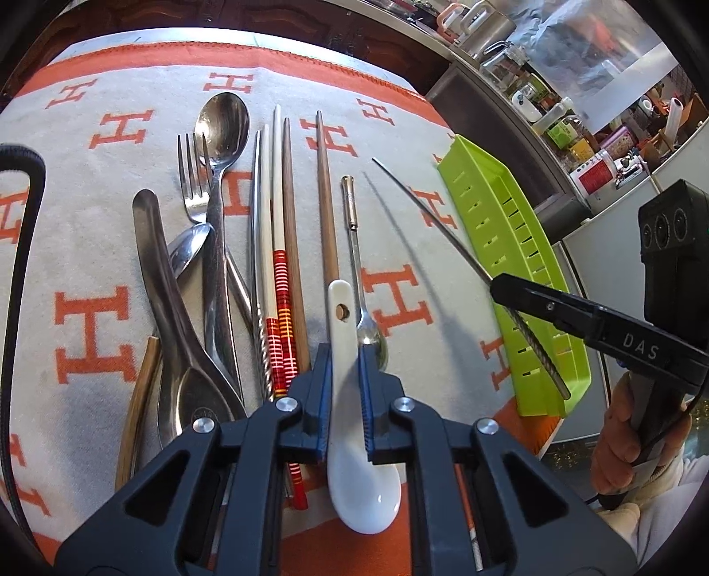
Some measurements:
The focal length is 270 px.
the spot at pixel (x=475, y=305) vs the spot at pixel (x=452, y=117) farther: the spot at pixel (x=452, y=117)
camera-to-spot at pixel (x=326, y=508) distance: 9.4 cm
the spot at pixel (x=435, y=260) distance from viewpoint: 20.5 cm
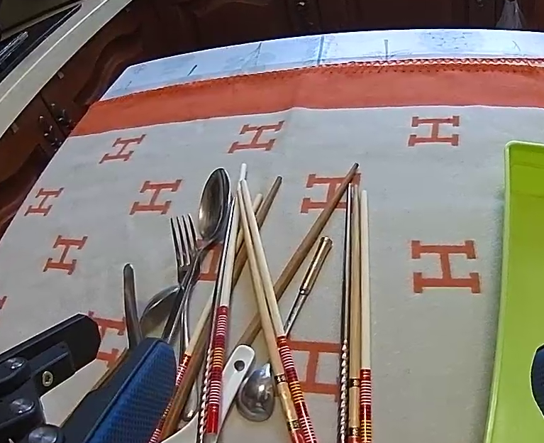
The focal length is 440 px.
the spot at pixel (x=417, y=235) vs the spot at pixel (x=127, y=26) farther: the spot at pixel (x=127, y=26)
camera-to-spot at pixel (x=78, y=394) distance: 29.1 cm
the spot at pixel (x=220, y=233) distance from viewpoint: 35.5 cm
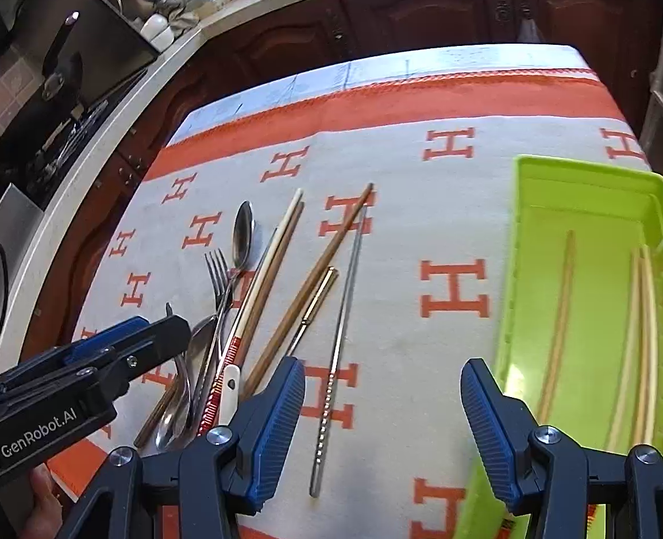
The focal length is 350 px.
the spot at pixel (x=444, y=396) vs the spot at pixel (x=134, y=272) farther: the spot at pixel (x=134, y=272)
camera-to-spot at pixel (x=533, y=491) distance: 5.6 cm
the spot at pixel (x=577, y=302) distance from viewpoint: 18.6 cm
